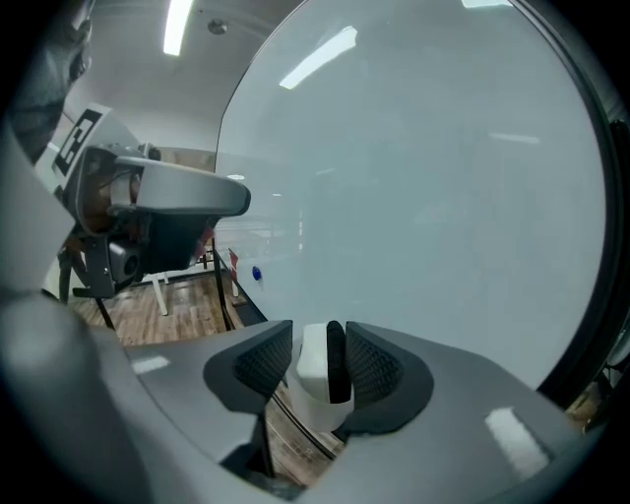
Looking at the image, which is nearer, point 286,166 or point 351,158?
point 351,158

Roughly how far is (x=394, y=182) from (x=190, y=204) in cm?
14.0

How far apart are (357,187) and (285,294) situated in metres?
0.18

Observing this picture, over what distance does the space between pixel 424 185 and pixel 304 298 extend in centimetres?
17.5

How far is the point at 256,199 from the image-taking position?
272 millimetres

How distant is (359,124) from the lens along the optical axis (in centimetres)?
10.7

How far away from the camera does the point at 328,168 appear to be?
0.14 m

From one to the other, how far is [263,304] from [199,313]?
5.644 ft

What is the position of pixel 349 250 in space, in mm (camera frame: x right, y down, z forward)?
(30, 1, 132)

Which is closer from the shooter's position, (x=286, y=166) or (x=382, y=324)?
(x=382, y=324)

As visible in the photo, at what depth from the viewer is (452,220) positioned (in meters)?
0.07

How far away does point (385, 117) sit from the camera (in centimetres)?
9.0

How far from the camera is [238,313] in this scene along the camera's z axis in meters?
0.33

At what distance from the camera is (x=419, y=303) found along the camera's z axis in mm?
91

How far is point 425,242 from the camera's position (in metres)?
0.09

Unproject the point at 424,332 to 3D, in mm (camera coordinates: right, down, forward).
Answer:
(80, 61, 87)

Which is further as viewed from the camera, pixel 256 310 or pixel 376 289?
pixel 256 310

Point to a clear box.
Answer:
[318,420]

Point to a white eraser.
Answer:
(313, 366)
